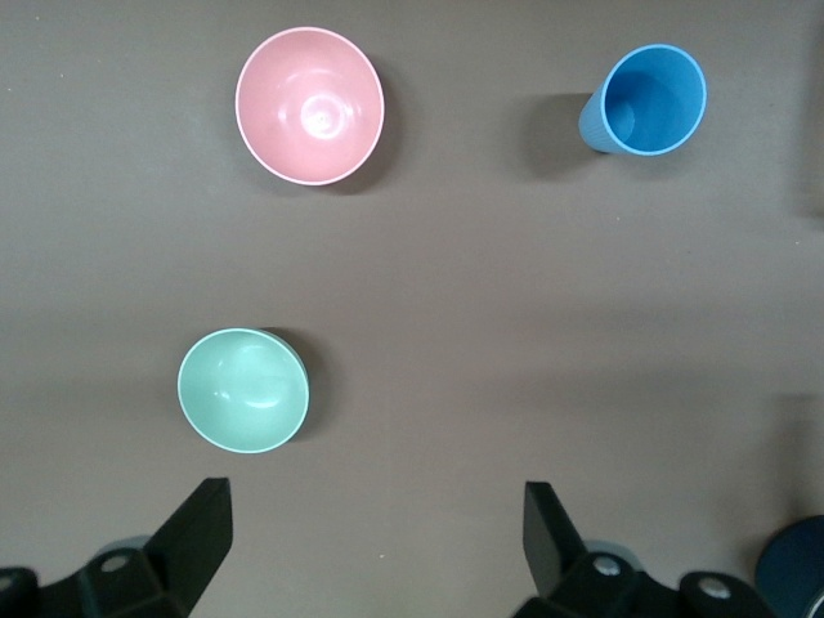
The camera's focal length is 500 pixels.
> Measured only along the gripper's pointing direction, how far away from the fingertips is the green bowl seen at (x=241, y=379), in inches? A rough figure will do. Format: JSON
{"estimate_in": 15}
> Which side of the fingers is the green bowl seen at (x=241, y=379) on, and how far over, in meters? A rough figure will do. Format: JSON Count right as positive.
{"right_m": -0.18}
